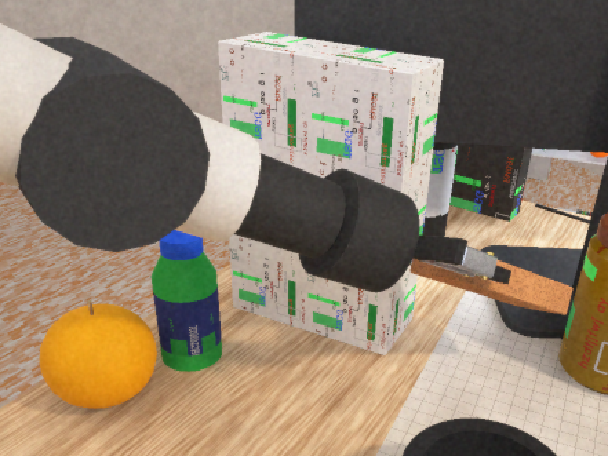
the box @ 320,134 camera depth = 45.5 cm
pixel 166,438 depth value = 41.7 cm
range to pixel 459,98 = 52.0 cm
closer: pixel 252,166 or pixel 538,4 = Pixel 252,166
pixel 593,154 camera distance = 220.9 cm
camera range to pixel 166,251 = 45.0 cm
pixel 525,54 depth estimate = 50.2 cm
